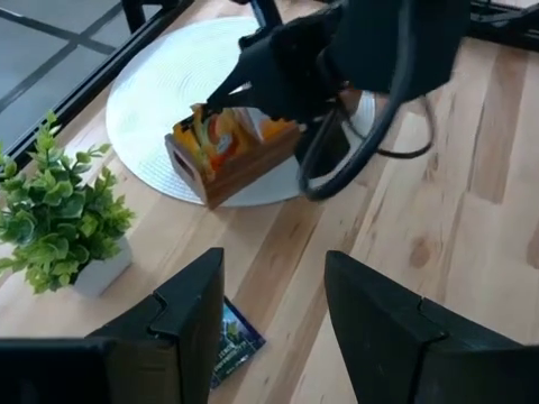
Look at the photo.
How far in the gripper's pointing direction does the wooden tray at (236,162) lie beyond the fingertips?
11.4 in
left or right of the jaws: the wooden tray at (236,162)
left
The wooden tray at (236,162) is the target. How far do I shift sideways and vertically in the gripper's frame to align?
left by 0.9 in; down by 1.4 in
